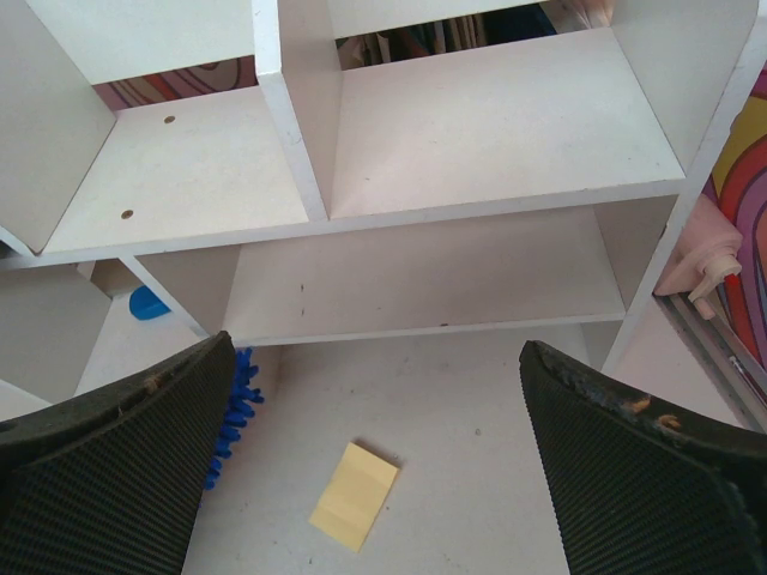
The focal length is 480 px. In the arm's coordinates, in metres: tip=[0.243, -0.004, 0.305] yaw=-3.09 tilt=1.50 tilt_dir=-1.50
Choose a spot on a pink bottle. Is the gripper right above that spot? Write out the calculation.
Pink bottle: pixel (701, 262)
Going straight down, the gripper lands at: (450, 524)
Error right in the image ≈ 0.244 m
Error up in the image ≈ 0.201 m
Image right, in the arm's axes = (cos(yaw), sin(yaw)) = (cos(-3.09), sin(-3.09)) = (-0.999, -0.052)
Image up, in the arm's axes = (-sin(yaw), cos(yaw)) = (0.052, -0.999)
Move = error right * image right + error up * image up = 0.244 * (-0.999, -0.052) + 0.201 * (0.052, -0.999) = (-0.233, -0.213) m
New position = tip + move = (0.243, -0.004) + (-0.233, -0.213) = (0.010, -0.217) m
Distance to move = sqrt((-0.233)^2 + (-0.213)^2) = 0.316 m
Lined up (within 0.02 m)? 0.316 >= 0.02, so no
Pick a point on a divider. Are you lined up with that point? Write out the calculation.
Divider: pixel (296, 56)
Going straight down, the gripper lands at: (450, 524)
Error right in the image ≈ -0.035 m
Error up in the image ≈ 0.139 m
Image right, in the arm's axes = (cos(yaw), sin(yaw)) = (cos(-3.09), sin(-3.09)) = (-0.999, -0.052)
Image up, in the arm's axes = (-sin(yaw), cos(yaw)) = (0.052, -0.999)
Move = error right * image right + error up * image up = -0.035 * (-0.999, -0.052) + 0.139 * (0.052, -0.999) = (0.042, -0.137) m
New position = tip + move = (0.243, -0.004) + (0.042, -0.137) = (0.285, -0.141) m
Distance to move = sqrt(0.042^2 + (-0.137)^2) = 0.143 m
Lined up (within 0.02 m)? 0.143 >= 0.02, so no
